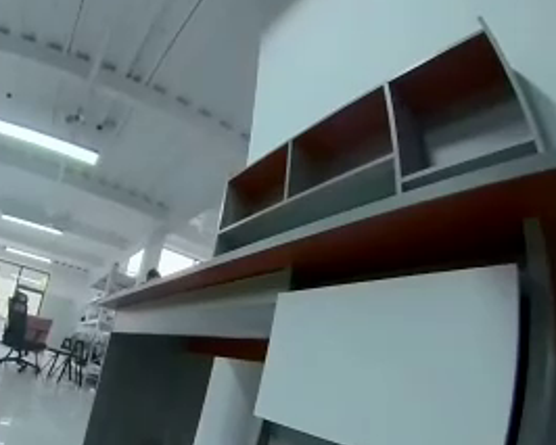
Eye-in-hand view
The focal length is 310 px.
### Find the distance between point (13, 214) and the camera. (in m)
3.65

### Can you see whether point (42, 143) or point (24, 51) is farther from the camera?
point (42, 143)

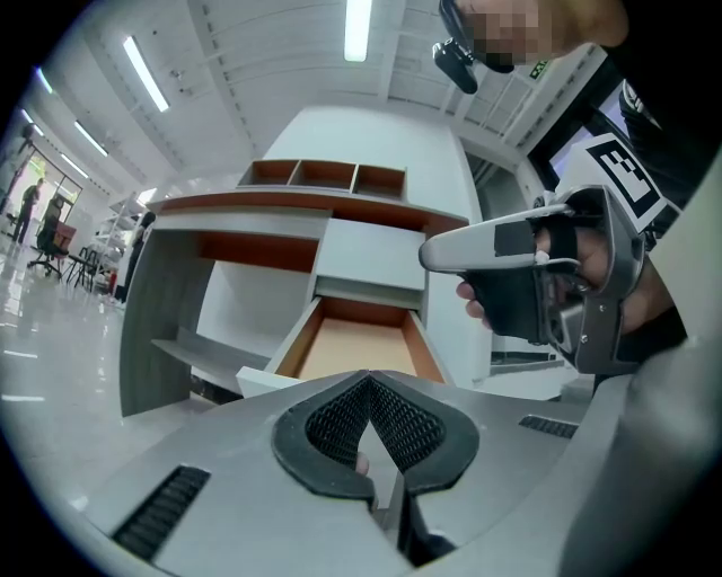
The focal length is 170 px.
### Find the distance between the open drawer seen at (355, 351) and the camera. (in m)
0.27

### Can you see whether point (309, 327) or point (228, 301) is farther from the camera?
point (228, 301)

